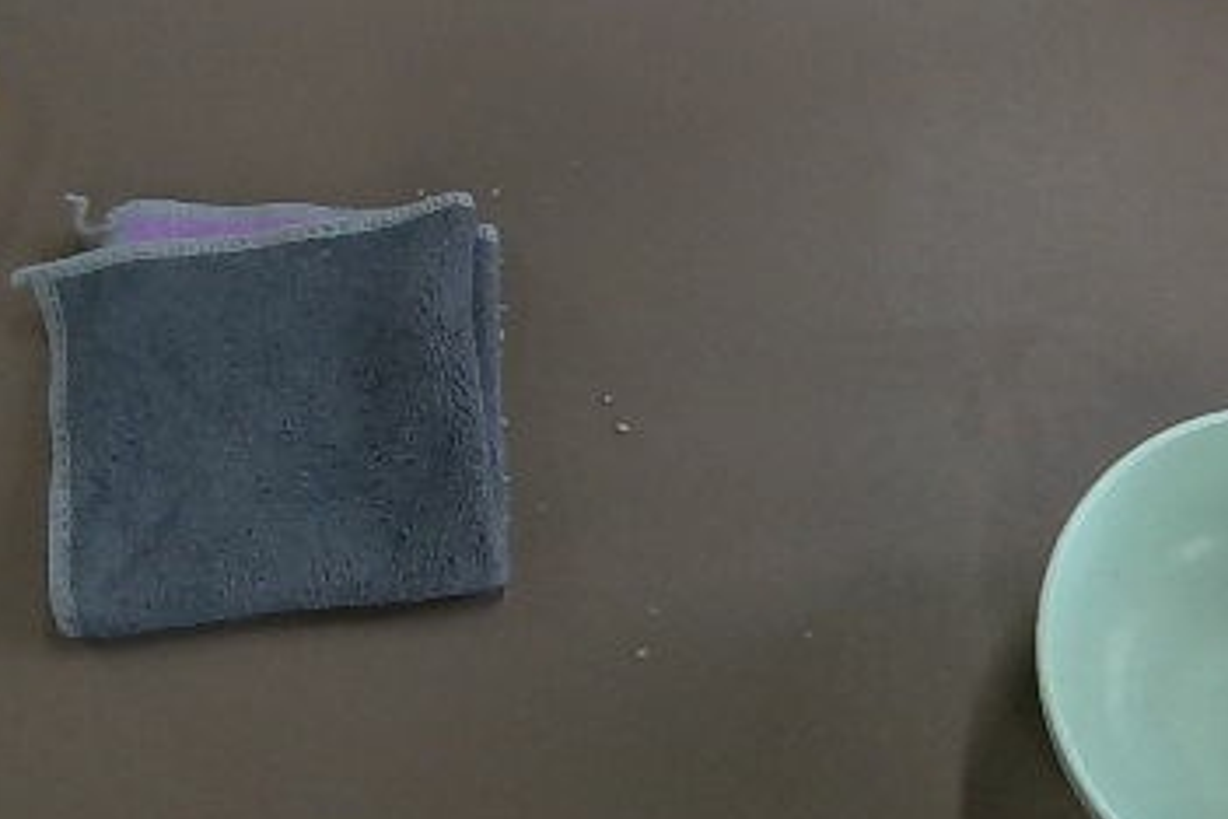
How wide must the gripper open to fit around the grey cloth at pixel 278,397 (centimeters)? Approximately 12.5 cm
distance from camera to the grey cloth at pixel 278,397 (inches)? Approximately 18.1 in
